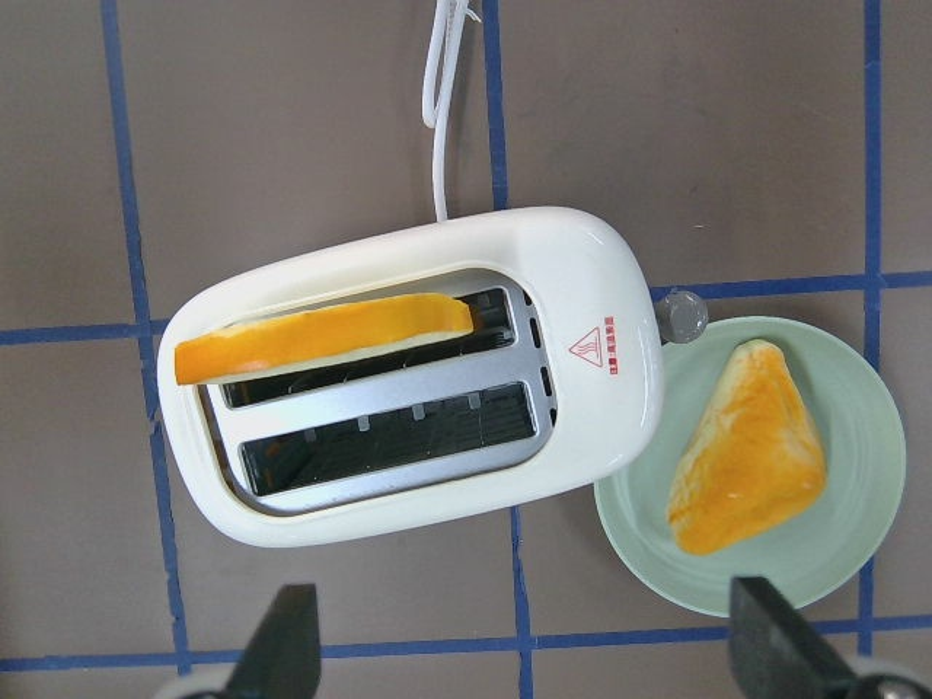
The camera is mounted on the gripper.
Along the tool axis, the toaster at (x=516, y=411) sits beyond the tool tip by 0.166 metres.
